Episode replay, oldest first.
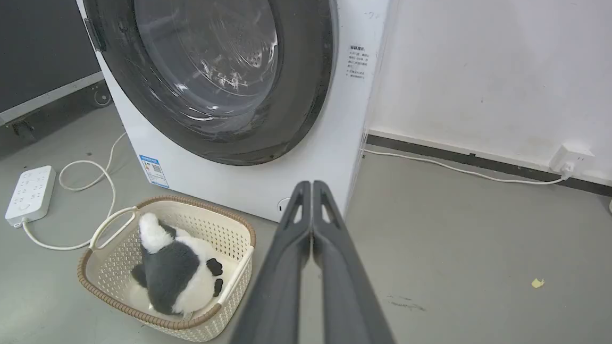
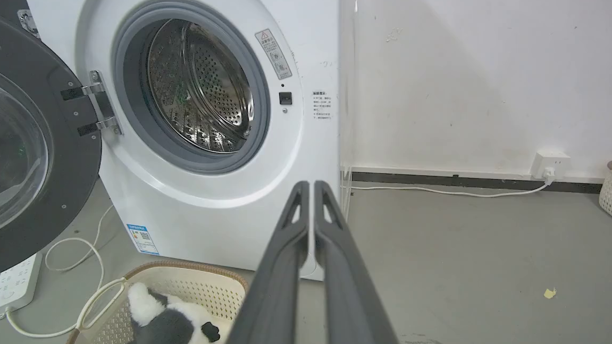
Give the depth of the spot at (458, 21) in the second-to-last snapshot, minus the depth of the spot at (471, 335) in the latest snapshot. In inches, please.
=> 8.5
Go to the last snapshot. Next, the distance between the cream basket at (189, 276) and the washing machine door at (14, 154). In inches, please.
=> 15.7
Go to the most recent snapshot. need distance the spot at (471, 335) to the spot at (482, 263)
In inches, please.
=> 9.0
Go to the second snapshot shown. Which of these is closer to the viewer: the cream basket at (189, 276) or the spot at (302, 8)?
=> spot at (302, 8)
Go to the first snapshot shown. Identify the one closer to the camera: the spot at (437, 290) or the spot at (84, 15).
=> spot at (84, 15)
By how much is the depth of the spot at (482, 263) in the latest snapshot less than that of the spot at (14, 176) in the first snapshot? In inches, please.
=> 6.3
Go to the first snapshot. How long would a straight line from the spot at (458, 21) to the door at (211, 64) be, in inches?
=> 28.3
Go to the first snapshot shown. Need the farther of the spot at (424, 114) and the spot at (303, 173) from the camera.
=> spot at (424, 114)
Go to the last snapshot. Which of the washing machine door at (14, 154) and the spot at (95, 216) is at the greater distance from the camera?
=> spot at (95, 216)
